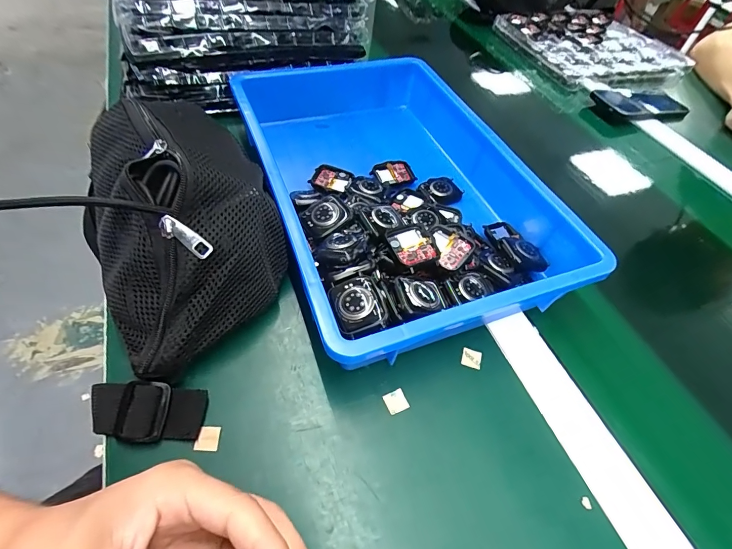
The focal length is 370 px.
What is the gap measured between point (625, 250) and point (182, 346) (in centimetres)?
102.1

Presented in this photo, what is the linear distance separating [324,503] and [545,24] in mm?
893

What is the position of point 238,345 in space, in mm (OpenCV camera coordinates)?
(-102, 57, 299)

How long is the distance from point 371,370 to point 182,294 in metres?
0.149

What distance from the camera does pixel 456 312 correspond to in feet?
0.862

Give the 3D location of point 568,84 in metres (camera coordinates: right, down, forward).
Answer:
(0.357, -0.335, 0.657)

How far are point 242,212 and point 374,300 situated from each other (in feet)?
0.392

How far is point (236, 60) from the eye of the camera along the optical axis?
43.8 cm

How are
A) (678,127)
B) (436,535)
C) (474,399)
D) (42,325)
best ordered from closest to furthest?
(436,535) < (474,399) < (678,127) < (42,325)

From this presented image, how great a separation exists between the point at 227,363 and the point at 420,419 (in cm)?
15.4

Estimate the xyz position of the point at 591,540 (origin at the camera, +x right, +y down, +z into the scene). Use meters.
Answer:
(0.144, 0.170, 0.239)

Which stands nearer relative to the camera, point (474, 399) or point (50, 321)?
point (474, 399)

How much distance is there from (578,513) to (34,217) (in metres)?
1.404

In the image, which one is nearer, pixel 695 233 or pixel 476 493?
pixel 476 493

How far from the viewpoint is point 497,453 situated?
10.55 inches

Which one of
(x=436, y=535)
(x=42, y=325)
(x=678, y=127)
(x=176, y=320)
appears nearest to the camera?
(x=436, y=535)

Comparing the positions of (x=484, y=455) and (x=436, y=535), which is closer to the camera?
(x=436, y=535)

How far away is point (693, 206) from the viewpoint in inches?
32.89

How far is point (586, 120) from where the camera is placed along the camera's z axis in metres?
0.641

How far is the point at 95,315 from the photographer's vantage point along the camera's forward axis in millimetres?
1033

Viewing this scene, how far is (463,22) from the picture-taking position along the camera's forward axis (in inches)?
33.04

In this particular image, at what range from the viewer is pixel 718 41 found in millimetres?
727

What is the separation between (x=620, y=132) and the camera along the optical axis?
2.039 ft
